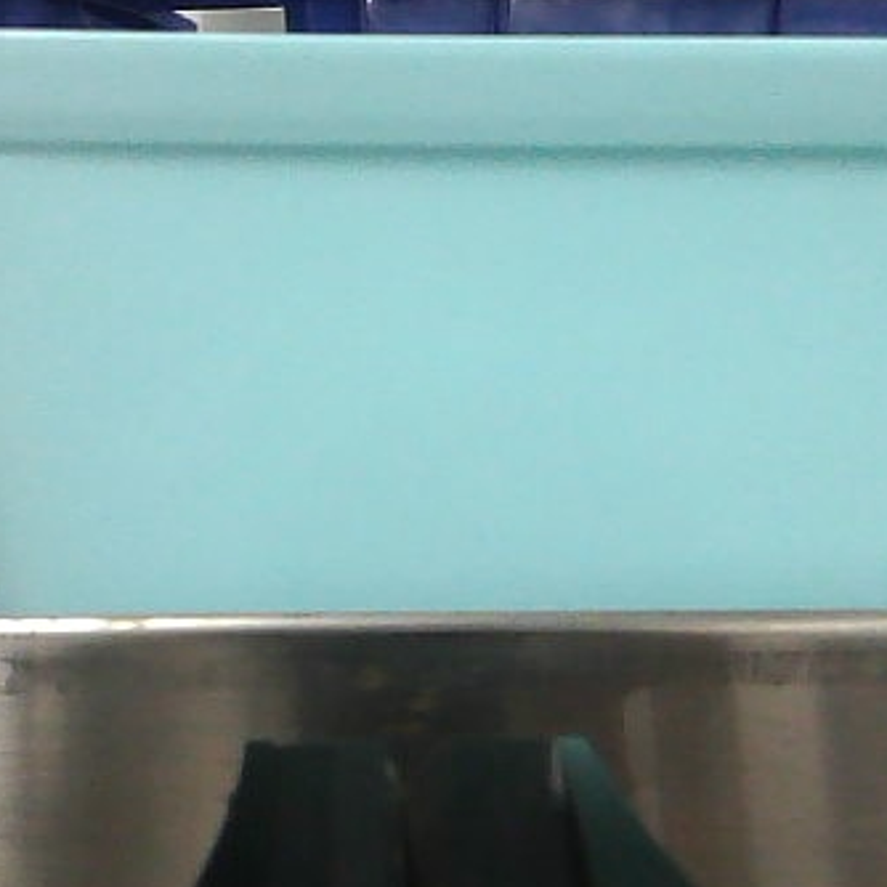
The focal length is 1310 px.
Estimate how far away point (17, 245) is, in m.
0.220
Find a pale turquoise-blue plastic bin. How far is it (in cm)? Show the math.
Pixel: (322, 322)
Endpoints: (566, 41), (566, 606)
Apparent span = 606 − 41 = 565 px
Actual span ≈ 9.7 cm
Depth = focal length × actual span ÷ apparent span = 1310 × 9.7 ÷ 565 = 22.5 cm
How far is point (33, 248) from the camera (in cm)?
21.9
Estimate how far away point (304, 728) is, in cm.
22.3
